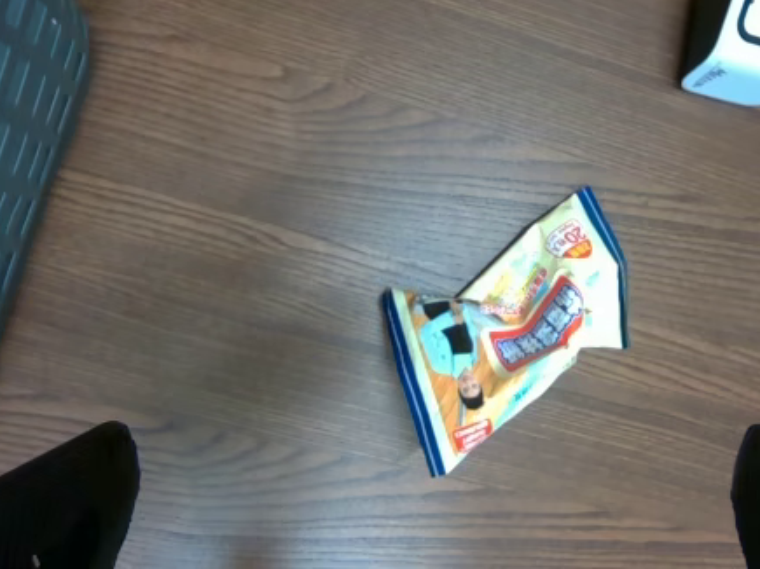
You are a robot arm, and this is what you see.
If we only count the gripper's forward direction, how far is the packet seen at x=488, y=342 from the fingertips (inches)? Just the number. 10.8
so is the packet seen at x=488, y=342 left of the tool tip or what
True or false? False.
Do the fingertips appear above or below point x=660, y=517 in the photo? Above.
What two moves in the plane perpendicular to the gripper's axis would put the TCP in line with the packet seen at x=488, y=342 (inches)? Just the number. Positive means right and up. [1.8, -6.6]
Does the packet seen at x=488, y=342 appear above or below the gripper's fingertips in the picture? Above.
